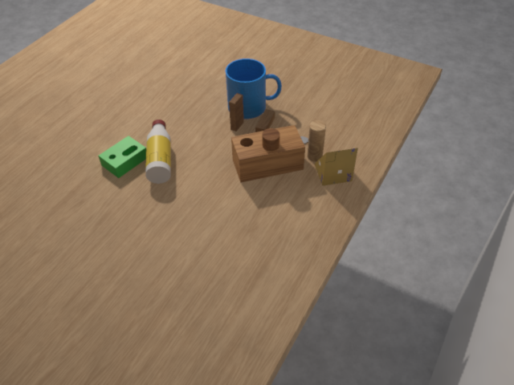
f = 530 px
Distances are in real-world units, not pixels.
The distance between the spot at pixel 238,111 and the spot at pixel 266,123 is 2.7 inches.
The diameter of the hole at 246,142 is 1.1 inches.
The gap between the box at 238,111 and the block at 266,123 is 1.5 inches.
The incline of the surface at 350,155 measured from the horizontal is 90°.
